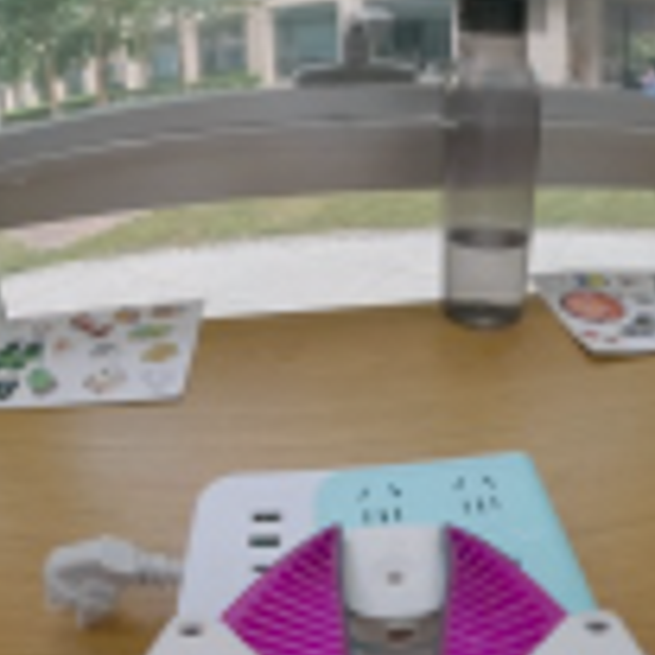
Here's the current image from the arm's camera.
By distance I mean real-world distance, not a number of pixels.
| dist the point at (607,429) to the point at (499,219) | 0.17 meters. |
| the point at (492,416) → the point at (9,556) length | 0.29 meters. |
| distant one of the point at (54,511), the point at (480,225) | The point at (480,225). |
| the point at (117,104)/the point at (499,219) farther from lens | The point at (117,104). |
